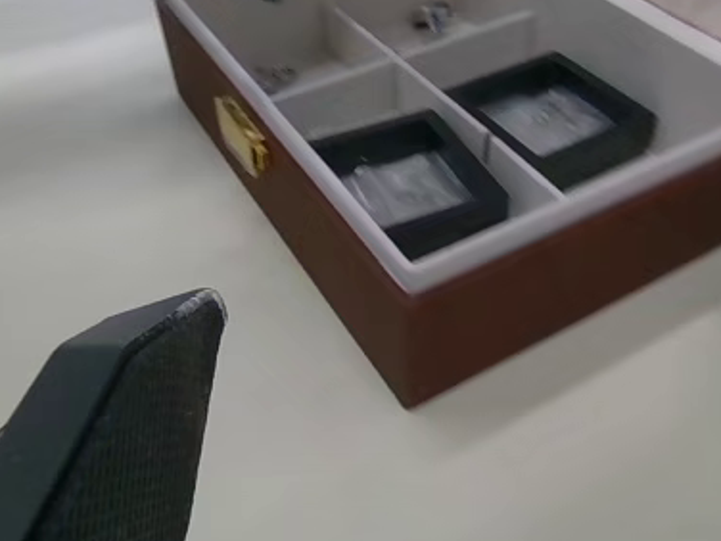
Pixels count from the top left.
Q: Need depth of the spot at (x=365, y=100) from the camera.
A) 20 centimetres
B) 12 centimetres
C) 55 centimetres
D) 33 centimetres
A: D
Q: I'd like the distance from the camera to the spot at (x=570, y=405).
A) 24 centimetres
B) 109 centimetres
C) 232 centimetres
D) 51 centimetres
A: A
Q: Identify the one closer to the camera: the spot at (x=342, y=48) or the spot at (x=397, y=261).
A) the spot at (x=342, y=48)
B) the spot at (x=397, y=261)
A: B
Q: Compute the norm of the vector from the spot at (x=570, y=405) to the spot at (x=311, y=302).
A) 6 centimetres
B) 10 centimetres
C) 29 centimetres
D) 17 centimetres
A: B
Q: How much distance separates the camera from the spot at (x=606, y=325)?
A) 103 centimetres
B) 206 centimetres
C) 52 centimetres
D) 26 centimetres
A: D
